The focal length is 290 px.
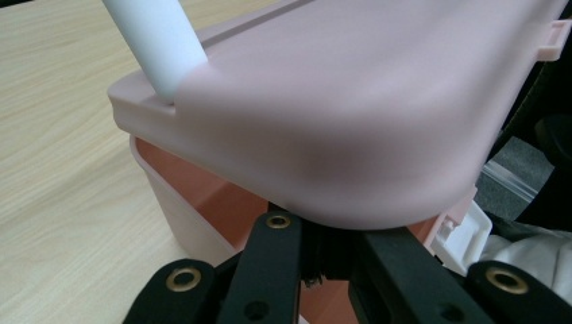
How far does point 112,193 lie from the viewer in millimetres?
265

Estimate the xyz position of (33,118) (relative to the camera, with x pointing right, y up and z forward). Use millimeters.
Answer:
(-259, 45, 298)

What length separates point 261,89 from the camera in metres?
0.08

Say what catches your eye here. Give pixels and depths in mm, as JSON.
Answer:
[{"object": "box", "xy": [223, 208], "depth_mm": 274}]

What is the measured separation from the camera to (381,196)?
0.230 feet

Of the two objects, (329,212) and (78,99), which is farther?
(78,99)

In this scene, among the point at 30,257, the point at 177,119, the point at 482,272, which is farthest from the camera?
the point at 30,257

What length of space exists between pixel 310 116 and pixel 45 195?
0.945ft

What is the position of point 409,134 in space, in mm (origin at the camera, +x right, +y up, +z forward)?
(28, 6, 66)

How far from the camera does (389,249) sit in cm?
6.6

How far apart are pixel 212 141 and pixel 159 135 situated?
4.3 cm

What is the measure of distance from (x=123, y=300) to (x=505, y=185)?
1.40 meters

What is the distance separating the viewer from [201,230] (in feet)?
0.47

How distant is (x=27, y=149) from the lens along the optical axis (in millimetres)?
276

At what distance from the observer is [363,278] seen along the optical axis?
0.244 ft

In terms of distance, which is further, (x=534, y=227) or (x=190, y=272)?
(x=534, y=227)

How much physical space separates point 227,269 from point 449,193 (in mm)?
58

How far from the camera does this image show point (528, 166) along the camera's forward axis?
126.1cm
